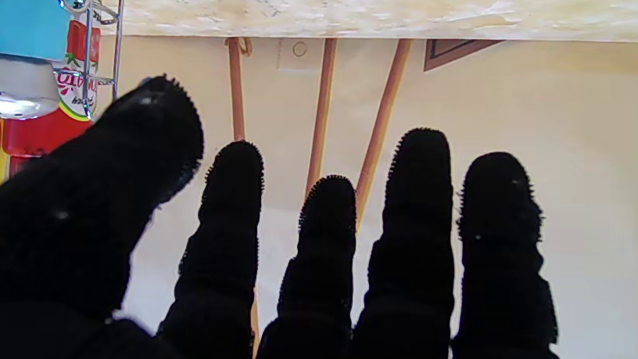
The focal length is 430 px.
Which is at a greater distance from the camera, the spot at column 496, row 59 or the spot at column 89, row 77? The spot at column 496, row 59.
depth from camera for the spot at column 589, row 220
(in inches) 14.0 inches.
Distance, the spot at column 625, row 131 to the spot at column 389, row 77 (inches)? 7.3 inches.
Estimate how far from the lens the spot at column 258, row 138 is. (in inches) 16.8 inches.
